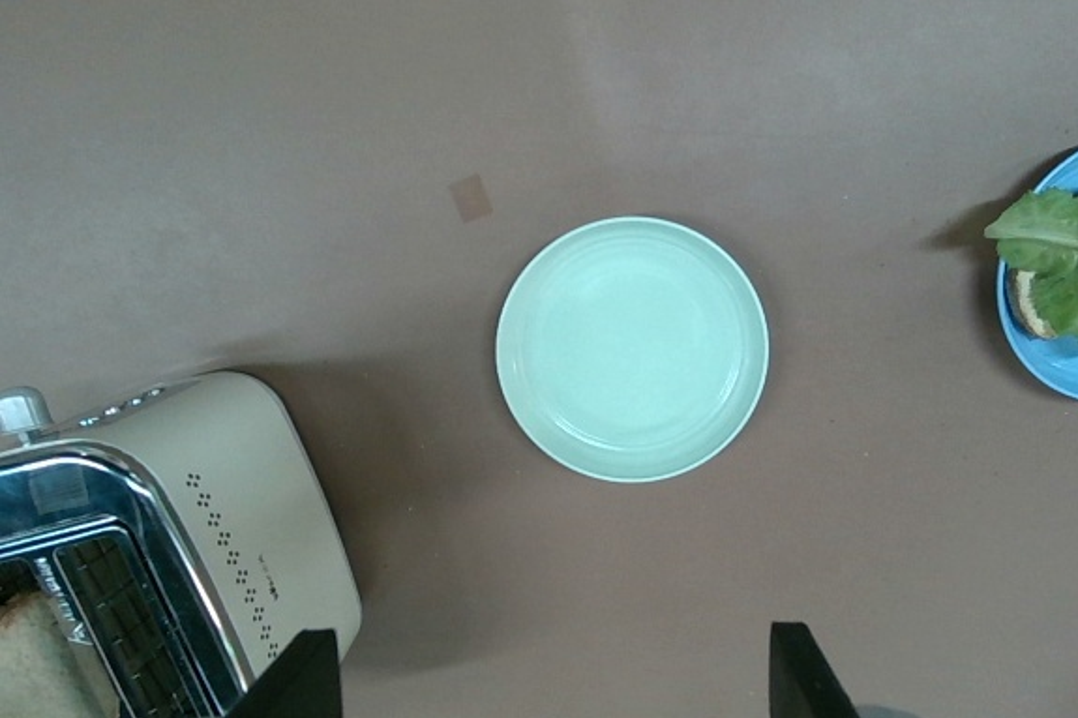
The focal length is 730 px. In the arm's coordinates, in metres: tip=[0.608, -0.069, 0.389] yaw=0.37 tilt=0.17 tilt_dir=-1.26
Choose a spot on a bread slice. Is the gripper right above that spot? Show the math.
Bread slice: at (38, 705)
Spot straight below the gripper: (597, 318)
Error right in the image ≈ -0.310 m
Error up in the image ≈ -0.176 m
Image right, in the arm's axes = (cos(yaw), sin(yaw)) = (cos(0.37), sin(0.37)) = (0.932, 0.362)
Image up, in the arm's axes = (-sin(yaw), cos(yaw)) = (-0.362, 0.932)
Move = error right × image right + error up × image up = -0.310 × (0.932, 0.362) + (-0.176) × (-0.362, 0.932) = (-0.225, -0.276) m
New position = tip + move = (0.608, -0.069) + (-0.225, -0.276) = (0.383, -0.345) m
Distance to move = √((-0.225)² + (-0.276)²) = 0.356 m
Lined up (within 0.02 m)? 0.356 ≥ 0.02, so no
